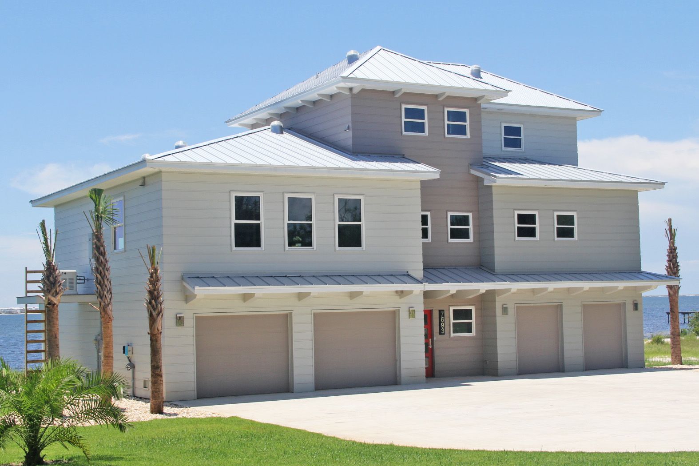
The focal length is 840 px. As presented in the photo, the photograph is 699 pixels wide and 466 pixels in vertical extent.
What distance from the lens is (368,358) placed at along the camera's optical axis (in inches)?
861

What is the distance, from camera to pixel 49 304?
17.8 m

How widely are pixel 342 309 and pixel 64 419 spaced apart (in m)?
10.5

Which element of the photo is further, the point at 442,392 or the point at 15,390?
the point at 442,392

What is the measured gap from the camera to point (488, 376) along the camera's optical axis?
24062 millimetres

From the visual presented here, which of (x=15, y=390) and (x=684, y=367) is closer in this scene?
(x=15, y=390)

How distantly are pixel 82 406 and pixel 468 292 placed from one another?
1379 cm

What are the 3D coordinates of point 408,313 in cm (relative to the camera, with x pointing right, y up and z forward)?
(155, -213, 2216)

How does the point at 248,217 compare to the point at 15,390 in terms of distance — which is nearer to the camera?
the point at 15,390

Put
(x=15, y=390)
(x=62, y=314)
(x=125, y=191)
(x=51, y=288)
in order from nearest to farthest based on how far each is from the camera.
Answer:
1. (x=15, y=390)
2. (x=51, y=288)
3. (x=125, y=191)
4. (x=62, y=314)

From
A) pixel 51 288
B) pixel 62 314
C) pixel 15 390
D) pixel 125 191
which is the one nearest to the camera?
pixel 15 390

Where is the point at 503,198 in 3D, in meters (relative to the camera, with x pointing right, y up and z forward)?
(4.51, 1.00, 24.66)

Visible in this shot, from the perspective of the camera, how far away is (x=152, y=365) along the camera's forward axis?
17.2 metres

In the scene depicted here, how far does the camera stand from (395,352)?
72.7ft

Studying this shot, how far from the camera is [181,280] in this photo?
19.3 meters

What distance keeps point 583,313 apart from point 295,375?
9.99 meters

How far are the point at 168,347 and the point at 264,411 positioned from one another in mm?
3286

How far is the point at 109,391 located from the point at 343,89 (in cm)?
1318

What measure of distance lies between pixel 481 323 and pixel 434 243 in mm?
2764

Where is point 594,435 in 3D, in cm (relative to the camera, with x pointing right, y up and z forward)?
(388, -321, 1334)

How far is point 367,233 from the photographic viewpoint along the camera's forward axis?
21688mm

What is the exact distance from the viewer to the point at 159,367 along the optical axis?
1727cm

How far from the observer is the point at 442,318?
79.8 feet
